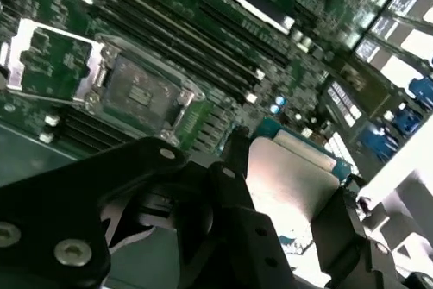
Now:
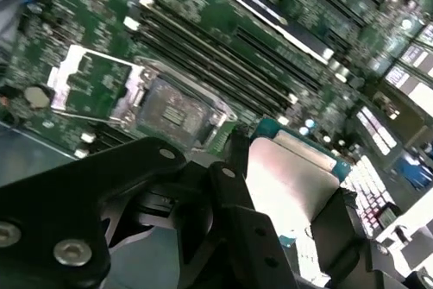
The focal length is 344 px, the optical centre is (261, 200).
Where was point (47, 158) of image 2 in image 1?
[11, 143]
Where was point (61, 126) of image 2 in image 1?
[24, 109]
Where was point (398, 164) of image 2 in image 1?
[363, 135]
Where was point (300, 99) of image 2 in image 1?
[269, 76]
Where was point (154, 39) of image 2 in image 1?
[113, 14]
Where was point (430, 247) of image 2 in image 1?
[410, 226]
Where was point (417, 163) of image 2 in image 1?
[382, 133]
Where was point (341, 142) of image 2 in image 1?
[313, 120]
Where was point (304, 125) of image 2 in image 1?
[274, 103]
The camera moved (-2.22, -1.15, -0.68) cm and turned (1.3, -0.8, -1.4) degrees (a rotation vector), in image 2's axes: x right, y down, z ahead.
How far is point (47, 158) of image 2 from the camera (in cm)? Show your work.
Match in image 1: (11, 143)
Lens distortion: too large to triangulate
Estimated depth ≈ 32.2 cm
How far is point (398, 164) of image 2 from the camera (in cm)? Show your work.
Match in image 1: (363, 135)
Lens distortion: small
Without the rotation = (363, 135) rotated by (-1.3, 0.8, 1.4) degrees = (369, 145)
Parallax in x = 369 - 398 = -29 px
Pixels from centre = 369 - 261 = 108 px
Depth = (focal length * move right - pixels from centre * move ahead) / parallax = (344 * (-2.22) - 108 * (-0.68)) / (-29) = (-763.68 - (-73.44)) / (-29) = -690.24 / (-29) = 23.8 cm
